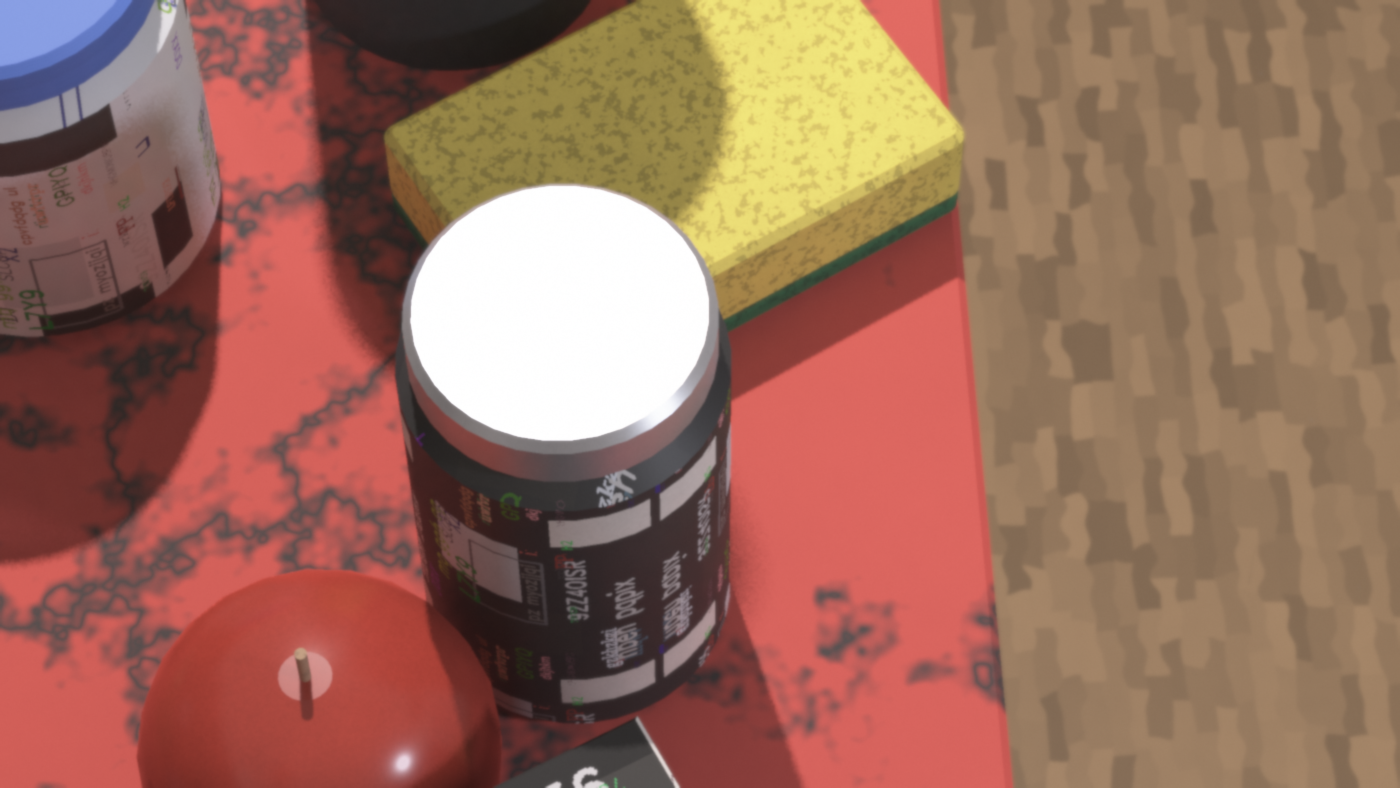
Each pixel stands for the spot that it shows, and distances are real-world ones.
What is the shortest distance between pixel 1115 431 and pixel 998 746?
993mm

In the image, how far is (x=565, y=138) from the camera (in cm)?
87.3

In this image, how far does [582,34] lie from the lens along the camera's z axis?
2.914 ft

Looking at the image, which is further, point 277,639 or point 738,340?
point 738,340

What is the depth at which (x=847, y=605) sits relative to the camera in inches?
33.36

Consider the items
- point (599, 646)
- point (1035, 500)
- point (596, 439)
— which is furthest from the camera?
point (1035, 500)

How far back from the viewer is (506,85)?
88.1cm

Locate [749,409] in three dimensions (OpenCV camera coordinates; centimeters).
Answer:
(1.1, 0.4, 87.3)

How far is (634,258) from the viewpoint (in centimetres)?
74.8

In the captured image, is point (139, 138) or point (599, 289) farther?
point (139, 138)

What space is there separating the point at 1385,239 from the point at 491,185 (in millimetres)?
1071

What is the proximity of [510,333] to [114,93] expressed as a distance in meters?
0.127

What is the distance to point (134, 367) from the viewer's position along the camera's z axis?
2.883 ft

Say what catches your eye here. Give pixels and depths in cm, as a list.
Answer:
- jar (570,447): 72.8 cm

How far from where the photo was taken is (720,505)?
78.6cm

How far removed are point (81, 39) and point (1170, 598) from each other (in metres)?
1.044

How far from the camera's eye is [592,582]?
0.770 m

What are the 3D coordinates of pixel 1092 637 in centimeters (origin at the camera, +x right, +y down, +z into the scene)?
(18.2, 11.3, 175.7)
